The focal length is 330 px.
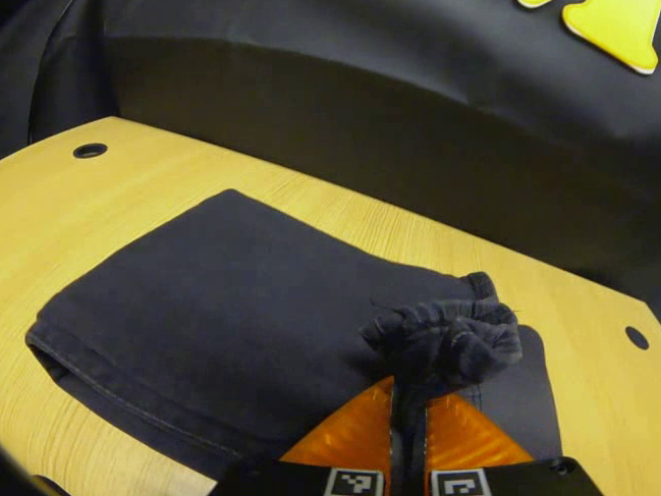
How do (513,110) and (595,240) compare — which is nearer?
(513,110)

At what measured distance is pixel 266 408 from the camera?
0.135 meters

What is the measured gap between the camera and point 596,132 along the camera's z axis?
265mm

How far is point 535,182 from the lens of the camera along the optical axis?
1.071 feet

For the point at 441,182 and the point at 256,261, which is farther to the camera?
the point at 441,182

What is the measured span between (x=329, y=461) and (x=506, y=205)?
38.0 centimetres

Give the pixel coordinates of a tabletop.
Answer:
(91,151)

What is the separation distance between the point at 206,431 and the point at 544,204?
422mm

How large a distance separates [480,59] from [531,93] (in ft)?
0.231

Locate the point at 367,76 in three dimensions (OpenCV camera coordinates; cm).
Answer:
(2.8, -21.1, 30.9)

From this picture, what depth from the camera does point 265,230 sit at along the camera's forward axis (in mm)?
271

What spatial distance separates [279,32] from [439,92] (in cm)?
20.6

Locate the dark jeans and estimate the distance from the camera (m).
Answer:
(224,308), 0.187 m

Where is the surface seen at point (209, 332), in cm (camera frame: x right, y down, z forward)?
(-6.9, 5.1, 16.7)

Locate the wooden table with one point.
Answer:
(21, 215)

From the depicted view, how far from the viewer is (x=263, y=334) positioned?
0.177 m

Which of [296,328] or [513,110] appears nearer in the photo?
[296,328]

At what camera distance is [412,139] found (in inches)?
13.43

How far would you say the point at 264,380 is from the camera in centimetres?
15.0

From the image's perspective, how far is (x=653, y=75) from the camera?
0.622ft
